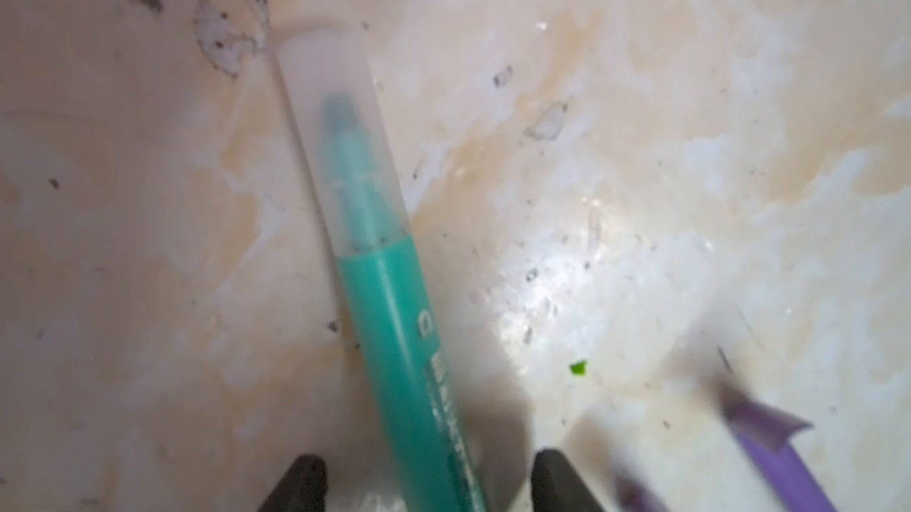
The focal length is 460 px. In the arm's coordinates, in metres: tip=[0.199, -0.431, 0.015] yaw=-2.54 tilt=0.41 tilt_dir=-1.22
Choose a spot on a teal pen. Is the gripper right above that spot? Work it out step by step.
Teal pen: at (403, 352)
Where the gripper would land: (426, 478)
Offset right in the picture ≈ -0.005 m
Offset up in the picture ≈ 0.028 m
Picture right, in the arm's axes = (cos(yaw), sin(yaw)) = (cos(-2.54), sin(-2.54)) = (-0.824, -0.566)
Picture up, in the arm's axes = (-sin(yaw), cos(yaw)) = (0.566, -0.824)
Move = offset right · picture right + offset up · picture up = -0.005 · (-0.824, -0.566) + 0.028 · (0.566, -0.824) = (0.020, -0.020) m
Goal = tip + move = (0.199, -0.431) + (0.020, -0.020) = (0.219, -0.451) m
Length of the move = √(0.020² + (-0.020)²) = 0.028 m
Lined up (within 0.02 m)? 0.028 ≥ 0.02, so no
